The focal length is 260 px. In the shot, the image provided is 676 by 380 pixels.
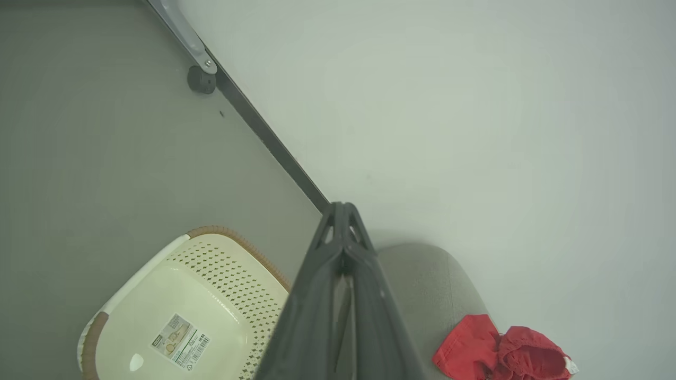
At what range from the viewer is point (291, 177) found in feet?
2.542

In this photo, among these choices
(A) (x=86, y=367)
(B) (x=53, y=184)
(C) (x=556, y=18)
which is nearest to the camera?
(A) (x=86, y=367)

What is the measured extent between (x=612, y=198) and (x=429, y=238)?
44.4 cm

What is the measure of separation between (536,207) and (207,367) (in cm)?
80.9

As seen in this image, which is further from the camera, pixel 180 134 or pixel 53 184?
pixel 180 134

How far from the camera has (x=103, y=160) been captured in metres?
0.398

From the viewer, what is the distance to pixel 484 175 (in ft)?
2.062

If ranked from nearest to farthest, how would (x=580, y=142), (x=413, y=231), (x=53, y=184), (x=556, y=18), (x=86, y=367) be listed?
1. (x=86, y=367)
2. (x=53, y=184)
3. (x=556, y=18)
4. (x=580, y=142)
5. (x=413, y=231)

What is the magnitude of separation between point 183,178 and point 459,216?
68.1cm

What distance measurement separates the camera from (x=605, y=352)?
88.7 cm

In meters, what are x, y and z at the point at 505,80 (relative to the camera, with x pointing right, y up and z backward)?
(0.331, 0.217, -0.509)

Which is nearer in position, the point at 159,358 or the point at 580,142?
the point at 159,358

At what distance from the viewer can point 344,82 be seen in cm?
58.6

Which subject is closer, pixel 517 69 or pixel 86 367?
pixel 86 367

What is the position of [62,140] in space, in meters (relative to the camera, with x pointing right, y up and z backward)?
(-0.405, 0.073, -0.362)

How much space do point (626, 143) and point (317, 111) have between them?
26.46 inches

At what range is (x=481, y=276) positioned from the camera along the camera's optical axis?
0.823m

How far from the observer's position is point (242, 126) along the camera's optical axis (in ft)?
2.237

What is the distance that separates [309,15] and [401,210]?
527 millimetres

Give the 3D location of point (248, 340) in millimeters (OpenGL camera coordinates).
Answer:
(-174, -296, -488)

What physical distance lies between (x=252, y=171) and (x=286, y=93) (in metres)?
0.209

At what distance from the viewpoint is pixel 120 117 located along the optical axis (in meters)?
0.442

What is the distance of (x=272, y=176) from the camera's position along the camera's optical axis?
2.342 ft
